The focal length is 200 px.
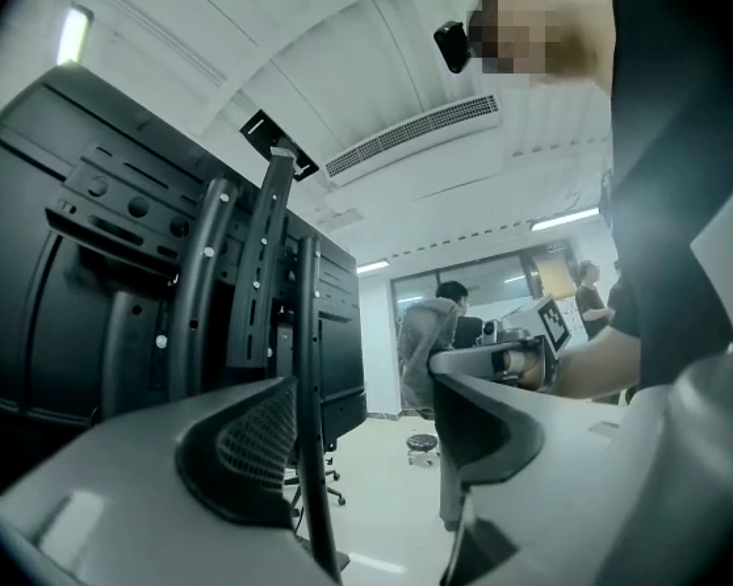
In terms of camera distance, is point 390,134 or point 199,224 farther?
point 390,134

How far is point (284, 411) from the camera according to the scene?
2.96 inches

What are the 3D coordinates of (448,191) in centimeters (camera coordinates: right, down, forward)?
(84.3, -103.6, 180.3)

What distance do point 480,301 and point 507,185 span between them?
6.831 feet

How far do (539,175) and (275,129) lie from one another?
9.450 ft

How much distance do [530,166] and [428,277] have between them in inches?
106.07

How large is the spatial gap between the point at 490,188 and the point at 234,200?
9.100 feet

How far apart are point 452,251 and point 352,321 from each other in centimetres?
325.4

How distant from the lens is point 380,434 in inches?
105.16

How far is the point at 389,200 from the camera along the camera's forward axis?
184.1cm

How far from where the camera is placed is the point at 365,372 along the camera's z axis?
12.176 ft

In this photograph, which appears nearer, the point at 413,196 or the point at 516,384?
the point at 516,384

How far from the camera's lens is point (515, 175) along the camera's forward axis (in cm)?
158.3

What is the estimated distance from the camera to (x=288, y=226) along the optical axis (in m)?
0.568

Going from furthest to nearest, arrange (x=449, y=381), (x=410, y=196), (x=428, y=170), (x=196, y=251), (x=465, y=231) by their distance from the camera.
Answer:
(x=465, y=231), (x=410, y=196), (x=428, y=170), (x=196, y=251), (x=449, y=381)

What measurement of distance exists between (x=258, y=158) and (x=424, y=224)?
2336 mm

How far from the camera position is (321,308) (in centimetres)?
48.9

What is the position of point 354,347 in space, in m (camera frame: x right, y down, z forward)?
(-0.048, 0.213, 0.760)

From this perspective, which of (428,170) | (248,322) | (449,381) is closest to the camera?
(449,381)

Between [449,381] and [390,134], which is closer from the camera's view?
[449,381]

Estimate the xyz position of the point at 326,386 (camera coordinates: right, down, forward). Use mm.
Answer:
(-119, 282, 561)

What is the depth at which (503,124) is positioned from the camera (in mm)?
995

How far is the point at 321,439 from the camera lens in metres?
0.326
